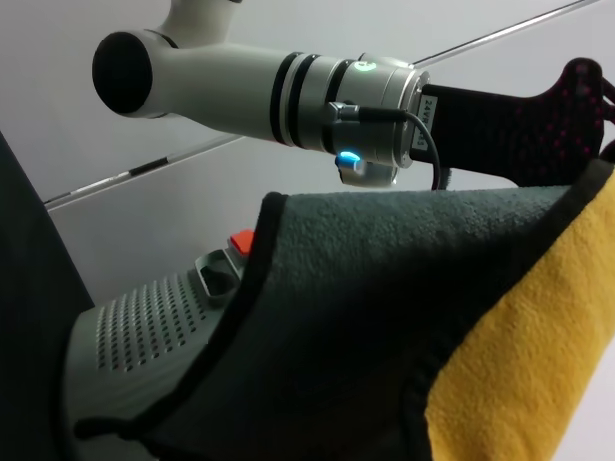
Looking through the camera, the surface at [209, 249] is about 72.6 cm away.
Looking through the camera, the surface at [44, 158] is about 63.0 cm away.
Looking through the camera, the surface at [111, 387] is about 44.0 cm away.
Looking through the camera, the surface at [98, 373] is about 45.8 cm away.
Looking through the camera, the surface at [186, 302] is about 50.4 cm away.
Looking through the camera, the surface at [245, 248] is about 55.5 cm away.
